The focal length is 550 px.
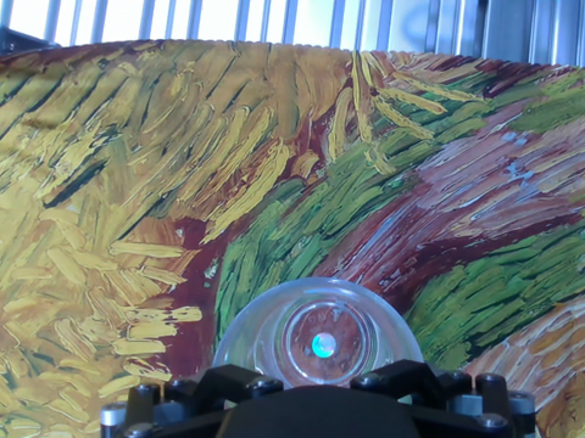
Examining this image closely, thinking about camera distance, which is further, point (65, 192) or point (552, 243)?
point (65, 192)

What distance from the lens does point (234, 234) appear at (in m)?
0.446

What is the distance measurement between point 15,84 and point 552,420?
1.649 feet

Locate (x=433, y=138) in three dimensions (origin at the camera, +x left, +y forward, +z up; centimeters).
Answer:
(-11.5, 44.4, 6.6)

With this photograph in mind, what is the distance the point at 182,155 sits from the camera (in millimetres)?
453

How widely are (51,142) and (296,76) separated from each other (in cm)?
20.6

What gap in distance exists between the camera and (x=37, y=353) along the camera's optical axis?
448 millimetres

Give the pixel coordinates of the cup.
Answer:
[317, 337]

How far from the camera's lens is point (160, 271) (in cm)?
44.7

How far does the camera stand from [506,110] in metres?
0.442

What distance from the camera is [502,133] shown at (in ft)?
1.444

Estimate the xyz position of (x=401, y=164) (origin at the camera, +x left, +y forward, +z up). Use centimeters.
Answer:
(-8.9, 44.3, 4.4)

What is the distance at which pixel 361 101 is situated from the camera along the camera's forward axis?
449 mm

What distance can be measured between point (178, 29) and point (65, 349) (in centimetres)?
27.5

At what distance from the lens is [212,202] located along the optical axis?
44.9 centimetres

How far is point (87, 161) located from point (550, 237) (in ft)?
1.241

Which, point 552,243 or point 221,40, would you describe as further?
point 221,40
